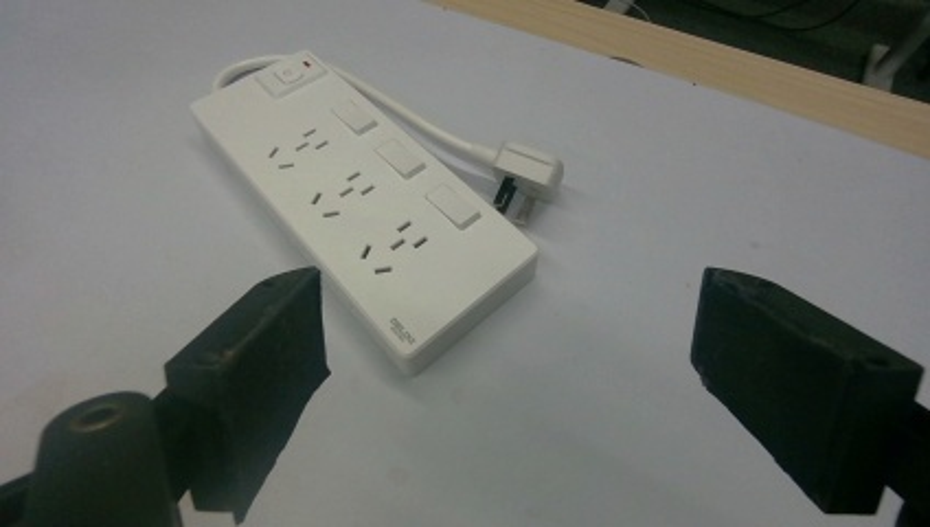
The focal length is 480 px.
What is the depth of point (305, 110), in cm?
28.3
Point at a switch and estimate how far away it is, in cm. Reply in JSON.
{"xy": [463, 214], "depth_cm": 24.1}
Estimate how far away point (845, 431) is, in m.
0.065
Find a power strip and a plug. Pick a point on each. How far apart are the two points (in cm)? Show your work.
Power strip: at (424, 258), depth ~ 22.9 cm
Plug: at (527, 170), depth ~ 24.9 cm
Offset in the image plane ~ 6.9 cm
Depth offset = 24.9 - 22.9 = 2.0 cm
Total distance = sqrt(offset in the image plane**2 + depth offset**2) = sqrt(6.9**2 + 2.0**2) = 7.2 cm
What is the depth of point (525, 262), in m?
0.229
